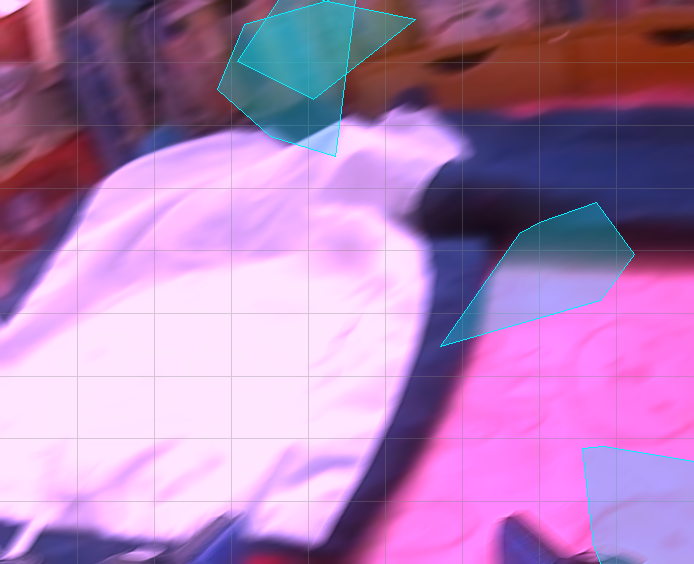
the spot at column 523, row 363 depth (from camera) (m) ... 0.25
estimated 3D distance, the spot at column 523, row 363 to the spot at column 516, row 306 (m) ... 0.05
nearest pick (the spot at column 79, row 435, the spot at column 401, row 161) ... spot at column 79, row 435
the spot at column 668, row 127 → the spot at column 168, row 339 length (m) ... 0.36
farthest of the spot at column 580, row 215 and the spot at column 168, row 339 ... spot at column 168, row 339
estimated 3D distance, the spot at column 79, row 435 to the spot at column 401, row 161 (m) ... 0.25
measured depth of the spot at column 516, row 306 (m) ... 0.29
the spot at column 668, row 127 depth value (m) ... 0.36
